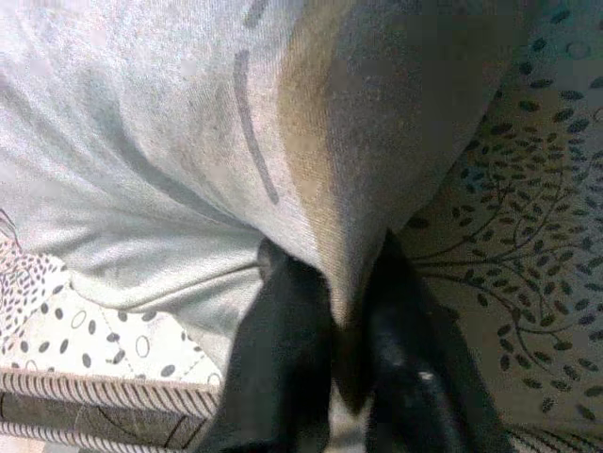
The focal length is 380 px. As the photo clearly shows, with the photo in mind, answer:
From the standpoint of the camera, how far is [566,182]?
0.14 metres

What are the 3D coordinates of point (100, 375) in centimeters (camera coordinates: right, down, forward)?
(-10.5, 7.8, 19.9)

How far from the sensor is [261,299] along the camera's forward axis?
0.212 feet

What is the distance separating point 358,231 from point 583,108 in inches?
5.65

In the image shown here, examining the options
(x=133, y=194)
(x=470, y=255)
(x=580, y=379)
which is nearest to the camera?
(x=133, y=194)

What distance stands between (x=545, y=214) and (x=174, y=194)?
0.426 ft

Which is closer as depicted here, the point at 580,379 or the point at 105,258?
the point at 580,379

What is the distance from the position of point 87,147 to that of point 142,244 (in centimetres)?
4.6

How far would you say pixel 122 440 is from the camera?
20.0 cm

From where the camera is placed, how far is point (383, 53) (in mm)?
58

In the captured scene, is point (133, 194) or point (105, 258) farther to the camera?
point (105, 258)

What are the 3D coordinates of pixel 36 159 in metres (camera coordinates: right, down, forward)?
(-0.077, -0.019, 0.110)

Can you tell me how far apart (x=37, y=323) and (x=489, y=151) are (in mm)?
264

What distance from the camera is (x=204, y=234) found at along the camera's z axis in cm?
10.8

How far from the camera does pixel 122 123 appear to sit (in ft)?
0.25

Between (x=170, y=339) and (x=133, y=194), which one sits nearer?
(x=133, y=194)

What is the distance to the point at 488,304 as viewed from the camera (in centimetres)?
13.6

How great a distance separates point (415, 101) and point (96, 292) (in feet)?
0.49

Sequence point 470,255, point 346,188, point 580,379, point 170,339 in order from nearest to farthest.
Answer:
point 346,188
point 580,379
point 470,255
point 170,339

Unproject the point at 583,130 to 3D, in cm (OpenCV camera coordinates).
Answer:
(10.8, -3.6, 14.7)

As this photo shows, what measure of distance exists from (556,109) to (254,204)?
0.482ft

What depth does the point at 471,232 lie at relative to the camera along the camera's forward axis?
14.7 cm

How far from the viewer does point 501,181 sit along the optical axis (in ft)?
0.49
